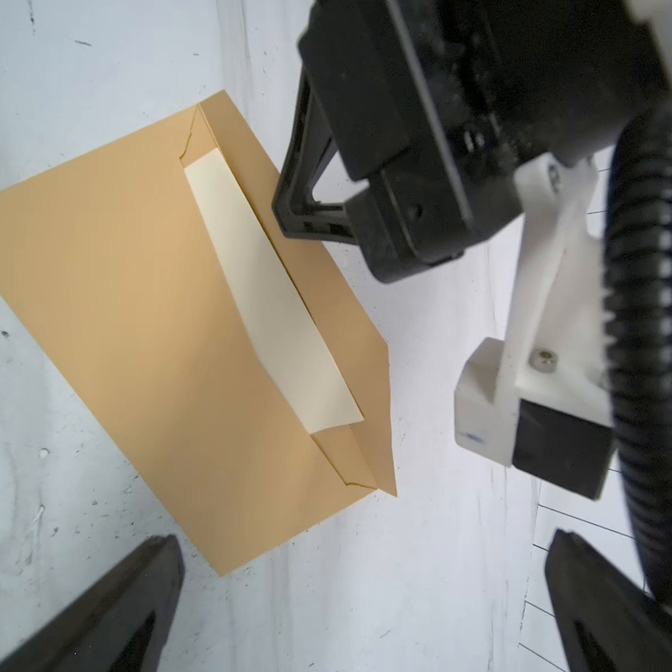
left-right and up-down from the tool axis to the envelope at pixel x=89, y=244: left: 13.1 centimetres; up: 4.3 centimetres
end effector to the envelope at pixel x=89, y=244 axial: 11.7 centimetres
